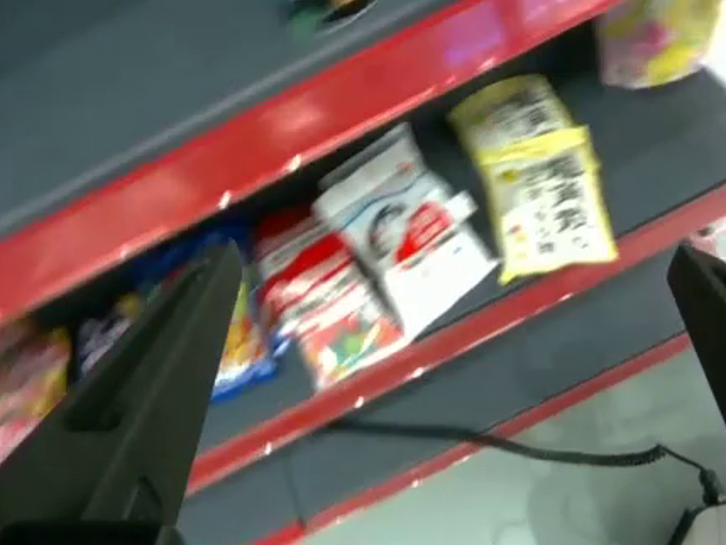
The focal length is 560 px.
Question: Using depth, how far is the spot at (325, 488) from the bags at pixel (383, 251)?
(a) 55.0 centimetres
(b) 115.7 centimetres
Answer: a

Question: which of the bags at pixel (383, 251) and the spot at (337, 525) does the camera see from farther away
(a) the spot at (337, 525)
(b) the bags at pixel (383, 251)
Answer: a

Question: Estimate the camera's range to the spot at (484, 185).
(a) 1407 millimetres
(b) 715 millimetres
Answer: b

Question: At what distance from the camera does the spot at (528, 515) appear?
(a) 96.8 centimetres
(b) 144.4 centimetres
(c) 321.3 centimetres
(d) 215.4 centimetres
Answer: a

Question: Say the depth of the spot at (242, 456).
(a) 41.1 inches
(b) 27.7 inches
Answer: b

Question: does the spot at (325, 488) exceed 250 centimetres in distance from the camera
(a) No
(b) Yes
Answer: a

